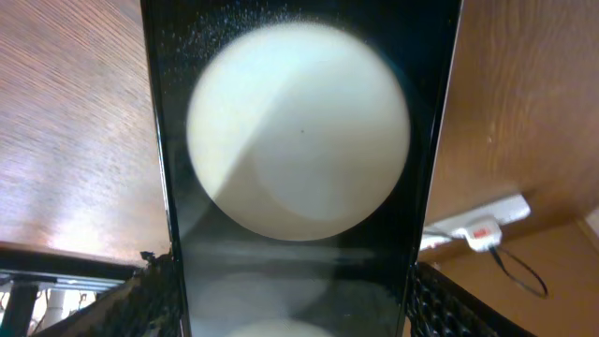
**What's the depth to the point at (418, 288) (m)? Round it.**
Maybe 0.09 metres.

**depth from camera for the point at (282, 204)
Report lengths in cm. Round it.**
Around 8 centimetres.

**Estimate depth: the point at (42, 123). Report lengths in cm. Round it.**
That's 19 centimetres.

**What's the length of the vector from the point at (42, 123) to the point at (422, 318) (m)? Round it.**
I get 0.23 metres.

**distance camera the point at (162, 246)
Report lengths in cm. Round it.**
I'd estimate 39 centimetres.

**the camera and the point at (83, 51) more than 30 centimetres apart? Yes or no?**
no

